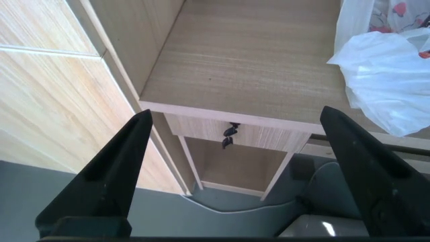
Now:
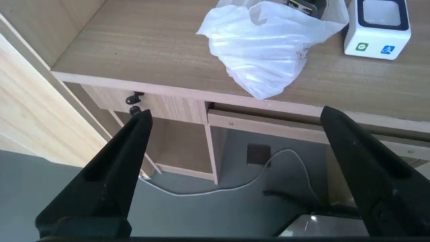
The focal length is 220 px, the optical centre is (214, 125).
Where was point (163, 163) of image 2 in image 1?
[208, 180]
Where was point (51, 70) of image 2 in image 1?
[140, 99]
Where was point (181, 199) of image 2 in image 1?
[226, 217]
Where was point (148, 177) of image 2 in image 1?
[190, 194]
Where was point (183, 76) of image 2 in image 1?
[298, 108]
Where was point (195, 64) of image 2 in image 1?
[307, 93]
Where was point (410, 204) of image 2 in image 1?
on the gripper
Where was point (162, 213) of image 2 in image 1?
[207, 233]
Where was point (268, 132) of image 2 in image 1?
hidden
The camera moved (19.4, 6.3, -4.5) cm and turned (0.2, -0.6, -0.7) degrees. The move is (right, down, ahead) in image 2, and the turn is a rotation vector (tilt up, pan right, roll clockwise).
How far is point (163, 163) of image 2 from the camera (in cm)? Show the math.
Match in image 1: (208, 180)
Lens distortion: small
Without the rotation = (208, 180) rotated by (-0.2, 0.6, 0.7) degrees = (210, 181)
Disparity in x = 210 − 163 = 47 px
Pixels from centre = 210 − 214 = -4 px
Depth = (focal length × move right − pixels from centre × move ahead) / disparity = (220 × 19.4 − (-4) × (-4.5)) / 47 = (4268 − 18) / 47 = 4250 / 47 = 90.4 cm
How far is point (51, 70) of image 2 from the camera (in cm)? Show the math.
Match in image 1: (140, 99)
Lens distortion: small
Without the rotation = (140, 99) rotated by (-0.2, 0.6, 0.7) degrees = (143, 99)
Disparity in x = 143 − 51 = 92 px
Pixels from centre = 143 − 214 = -71 px
Depth = (focal length × move right − pixels from centre × move ahead) / disparity = (220 × 19.4 − (-71) × (-4.5)) / 92 = (4268 − 319.5) / 92 = 3948.5 / 92 = 42.9 cm
